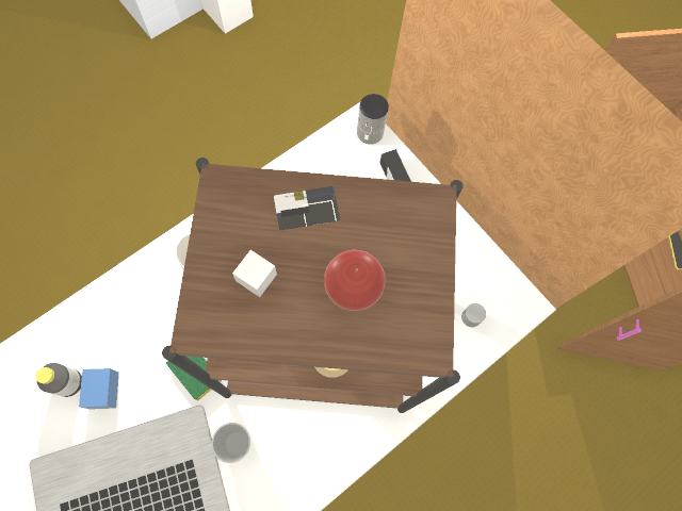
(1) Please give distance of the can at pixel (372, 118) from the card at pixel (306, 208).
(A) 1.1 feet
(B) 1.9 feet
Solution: B
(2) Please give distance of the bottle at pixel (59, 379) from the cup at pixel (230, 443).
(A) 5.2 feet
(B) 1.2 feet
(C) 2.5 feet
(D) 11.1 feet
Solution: B
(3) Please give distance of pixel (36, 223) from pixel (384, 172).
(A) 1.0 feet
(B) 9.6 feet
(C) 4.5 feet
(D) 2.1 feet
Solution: C
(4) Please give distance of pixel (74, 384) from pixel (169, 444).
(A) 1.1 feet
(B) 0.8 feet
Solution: B
